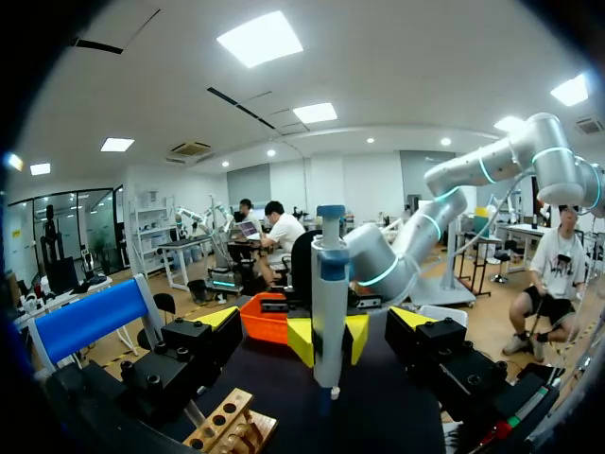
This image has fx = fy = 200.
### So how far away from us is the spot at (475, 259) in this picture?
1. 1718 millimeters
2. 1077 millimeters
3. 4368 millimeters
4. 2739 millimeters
1

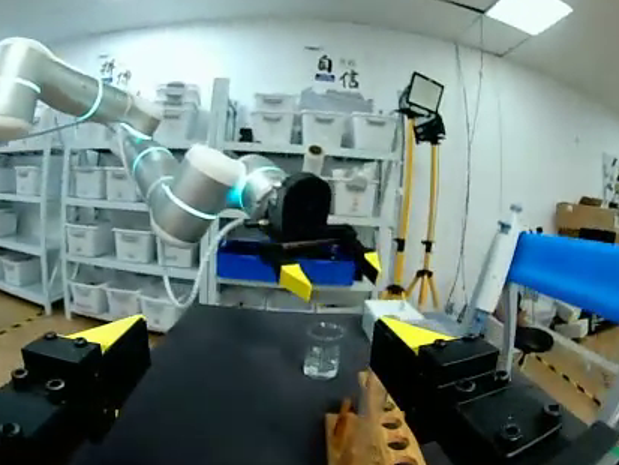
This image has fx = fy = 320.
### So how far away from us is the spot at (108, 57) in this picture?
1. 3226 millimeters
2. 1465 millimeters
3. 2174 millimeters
3

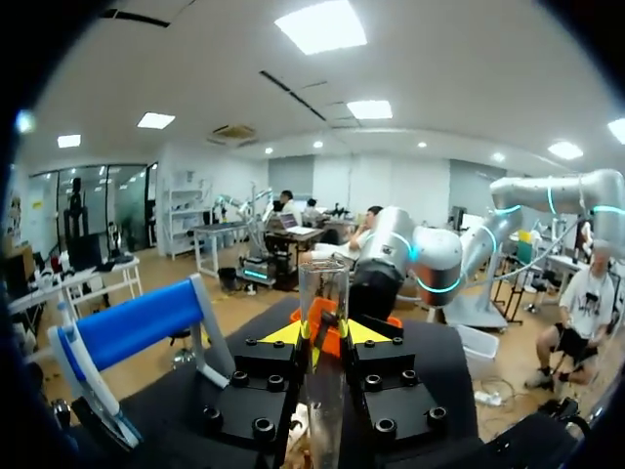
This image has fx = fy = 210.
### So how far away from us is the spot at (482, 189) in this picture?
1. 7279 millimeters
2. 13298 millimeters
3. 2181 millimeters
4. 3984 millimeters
4

